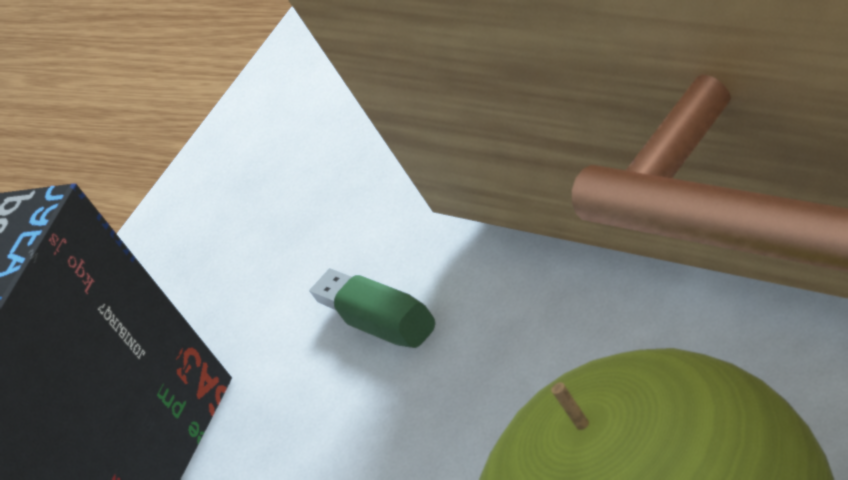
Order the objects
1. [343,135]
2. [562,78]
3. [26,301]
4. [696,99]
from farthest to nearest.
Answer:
[343,135] → [26,301] → [562,78] → [696,99]

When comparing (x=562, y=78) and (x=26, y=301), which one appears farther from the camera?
(x=26, y=301)

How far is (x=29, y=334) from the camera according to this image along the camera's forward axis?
51.6cm

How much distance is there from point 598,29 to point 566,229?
0.086 metres

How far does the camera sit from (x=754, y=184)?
0.459m

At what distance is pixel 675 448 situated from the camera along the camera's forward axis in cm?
39.3

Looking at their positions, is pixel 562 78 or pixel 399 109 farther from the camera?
pixel 399 109

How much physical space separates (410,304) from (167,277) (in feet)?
0.342

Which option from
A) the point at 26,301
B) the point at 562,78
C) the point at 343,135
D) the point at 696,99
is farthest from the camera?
the point at 343,135

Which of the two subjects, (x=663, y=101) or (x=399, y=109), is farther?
(x=399, y=109)

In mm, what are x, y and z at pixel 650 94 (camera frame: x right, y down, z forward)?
(46, -29, 457)

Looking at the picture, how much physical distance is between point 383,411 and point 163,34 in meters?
2.002

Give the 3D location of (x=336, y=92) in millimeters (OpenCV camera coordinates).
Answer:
(-25, -42, 646)

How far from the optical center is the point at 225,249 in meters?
0.617

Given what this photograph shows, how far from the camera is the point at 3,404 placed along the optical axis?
0.508 metres

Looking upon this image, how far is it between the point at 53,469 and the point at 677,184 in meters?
0.178

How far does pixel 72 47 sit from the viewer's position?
8.481 feet

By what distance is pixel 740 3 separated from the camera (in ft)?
1.354

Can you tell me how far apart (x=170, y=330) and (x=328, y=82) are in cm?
12.3

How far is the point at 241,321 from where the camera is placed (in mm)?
590

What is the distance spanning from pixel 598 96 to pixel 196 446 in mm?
152

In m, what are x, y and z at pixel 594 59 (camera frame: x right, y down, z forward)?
(0.034, -0.037, 0.459)

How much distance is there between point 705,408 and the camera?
1.310 ft
